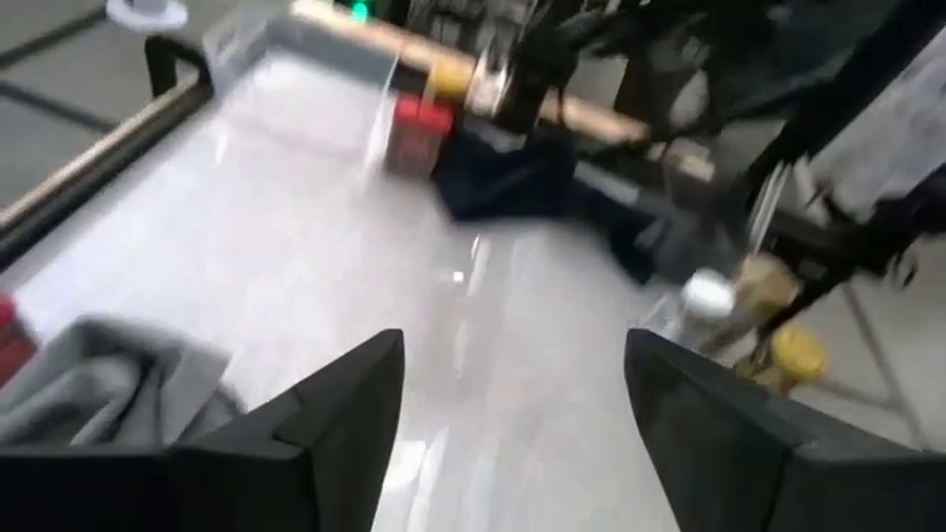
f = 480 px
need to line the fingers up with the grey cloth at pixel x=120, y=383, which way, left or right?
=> left
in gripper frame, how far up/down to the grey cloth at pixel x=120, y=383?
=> 10.1 centimetres down
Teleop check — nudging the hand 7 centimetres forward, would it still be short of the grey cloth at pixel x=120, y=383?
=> yes
